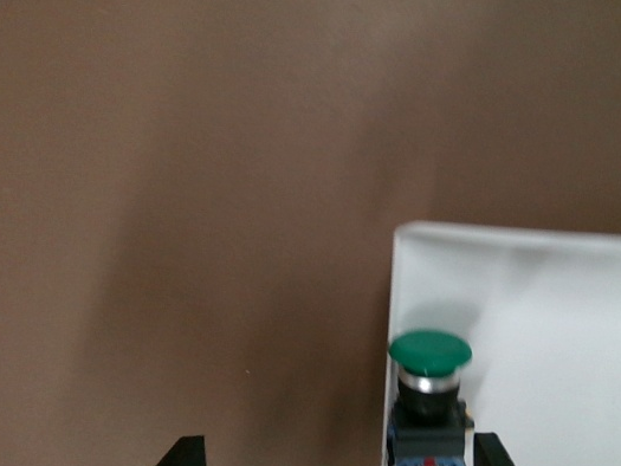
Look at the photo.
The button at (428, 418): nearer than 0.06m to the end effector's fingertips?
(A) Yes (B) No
(B)
